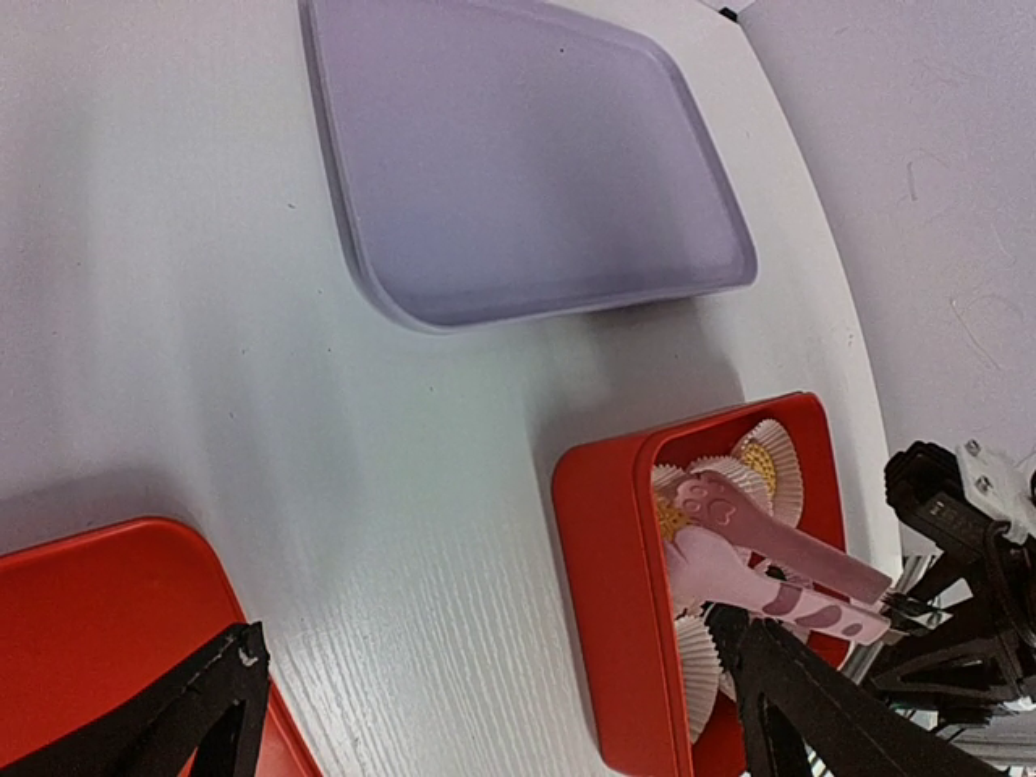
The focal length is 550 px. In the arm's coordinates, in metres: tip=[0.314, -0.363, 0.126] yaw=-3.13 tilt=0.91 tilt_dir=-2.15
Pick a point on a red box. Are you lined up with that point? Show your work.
Red box: at (602, 478)
Spot straight below the gripper: (317, 594)
Gap right in the image ≈ 0.107 m
Gap up in the image ≈ 0.047 m
Image right, in the arm's axes = (cos(yaw), sin(yaw)) = (cos(-3.13), sin(-3.13)) = (-1.000, -0.012)
Image up, in the arm's axes = (-sin(yaw), cos(yaw)) = (0.012, -1.000)
Move = gap right × image right + gap up × image up = 0.107 × (-1.000, -0.012) + 0.047 × (0.012, -1.000) = (-0.106, -0.048) m
Target = tip + move = (0.314, -0.363) + (-0.106, -0.048) = (0.208, -0.411) m
Length of the move = √((-0.106)² + (-0.048)²) = 0.116 m
Lined up (within 0.02 m)? 0.116 ≥ 0.02, so no
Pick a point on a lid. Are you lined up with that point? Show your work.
Lid: at (530, 170)
Spot straight below the gripper: (317, 594)
Gap right in the image ≈ 0.092 m
Gap up in the image ≈ 0.211 m
Image right, in the arm's axes = (cos(yaw), sin(yaw)) = (cos(-3.13), sin(-3.13)) = (-1.000, -0.012)
Image up, in the arm's axes = (-sin(yaw), cos(yaw)) = (0.012, -1.000)
Move = gap right × image right + gap up × image up = 0.092 × (-1.000, -0.012) + 0.211 × (0.012, -1.000) = (-0.089, -0.212) m
Target = tip + move = (0.314, -0.363) + (-0.089, -0.212) = (0.225, -0.575) m
Length of the move = √((-0.089)² + (-0.212)²) = 0.230 m
Lined up (within 0.02 m)? 0.230 ≥ 0.02, so no
